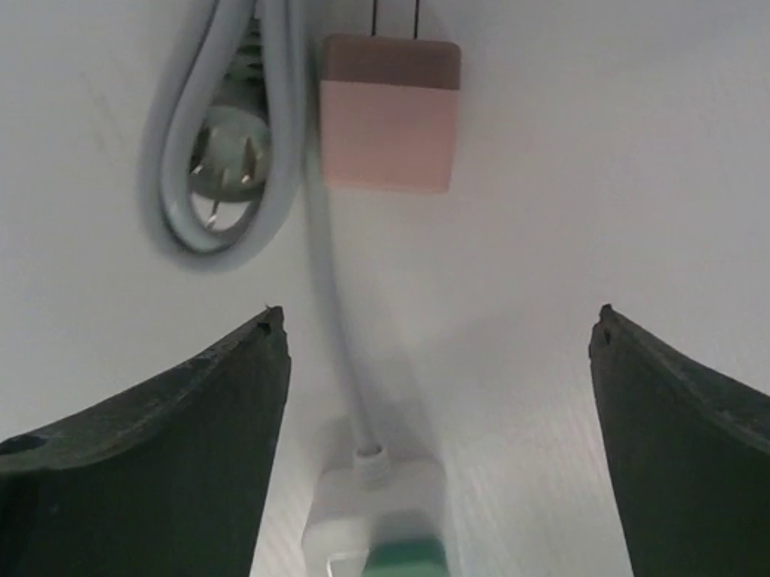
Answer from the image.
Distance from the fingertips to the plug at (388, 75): 0.08 m.
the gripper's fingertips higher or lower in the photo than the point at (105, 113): Lower.
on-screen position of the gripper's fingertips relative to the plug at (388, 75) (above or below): Below.
